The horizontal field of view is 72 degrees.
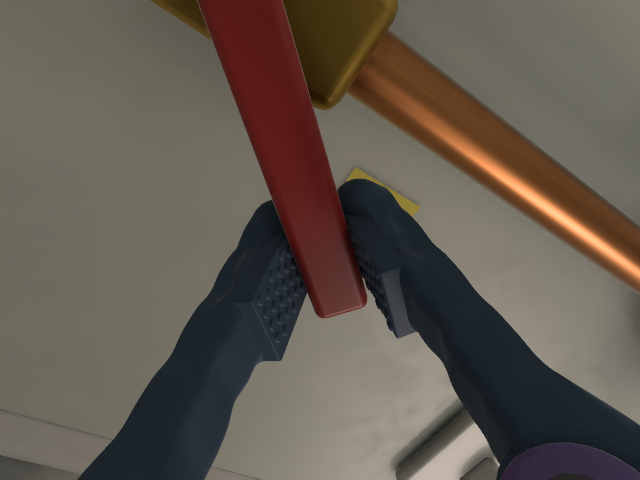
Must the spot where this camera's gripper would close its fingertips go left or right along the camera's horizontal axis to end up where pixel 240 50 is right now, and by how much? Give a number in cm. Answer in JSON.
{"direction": "left", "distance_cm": 1.8}

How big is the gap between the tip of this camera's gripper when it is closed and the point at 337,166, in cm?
7.6

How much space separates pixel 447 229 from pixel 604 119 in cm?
8.7

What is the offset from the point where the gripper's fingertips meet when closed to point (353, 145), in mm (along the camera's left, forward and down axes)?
(-13, 64, -40)

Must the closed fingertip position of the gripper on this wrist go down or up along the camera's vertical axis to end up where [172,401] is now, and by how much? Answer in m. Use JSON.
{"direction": "down", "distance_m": 0.033}

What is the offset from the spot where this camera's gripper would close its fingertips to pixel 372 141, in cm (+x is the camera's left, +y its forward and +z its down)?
(-2.2, 6.4, -4.1)

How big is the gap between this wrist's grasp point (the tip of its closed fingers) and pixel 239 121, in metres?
0.080

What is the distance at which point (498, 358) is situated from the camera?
2.79 inches

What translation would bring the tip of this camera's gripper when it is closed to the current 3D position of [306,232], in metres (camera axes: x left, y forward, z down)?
(0.005, -0.024, 0.001)

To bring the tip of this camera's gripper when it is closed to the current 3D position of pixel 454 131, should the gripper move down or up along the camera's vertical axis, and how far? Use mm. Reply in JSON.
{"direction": "up", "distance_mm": 31}

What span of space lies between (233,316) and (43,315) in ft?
0.585

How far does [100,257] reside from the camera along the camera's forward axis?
215 mm

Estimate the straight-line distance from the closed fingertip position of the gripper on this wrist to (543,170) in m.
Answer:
0.078

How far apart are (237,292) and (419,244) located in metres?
0.043

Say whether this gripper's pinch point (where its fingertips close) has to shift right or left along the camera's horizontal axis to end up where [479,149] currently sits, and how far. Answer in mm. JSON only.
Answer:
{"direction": "right", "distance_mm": 49}

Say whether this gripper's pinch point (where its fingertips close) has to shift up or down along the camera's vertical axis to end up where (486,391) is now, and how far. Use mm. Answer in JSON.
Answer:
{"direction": "down", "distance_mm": 26}

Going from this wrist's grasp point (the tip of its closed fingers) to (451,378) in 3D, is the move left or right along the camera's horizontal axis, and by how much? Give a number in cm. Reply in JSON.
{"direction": "right", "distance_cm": 2.3}

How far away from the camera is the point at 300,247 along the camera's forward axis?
4.49 inches

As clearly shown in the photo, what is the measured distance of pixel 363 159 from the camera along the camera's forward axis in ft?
0.670

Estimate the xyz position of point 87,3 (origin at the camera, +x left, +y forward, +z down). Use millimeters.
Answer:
(85, 162, -86)
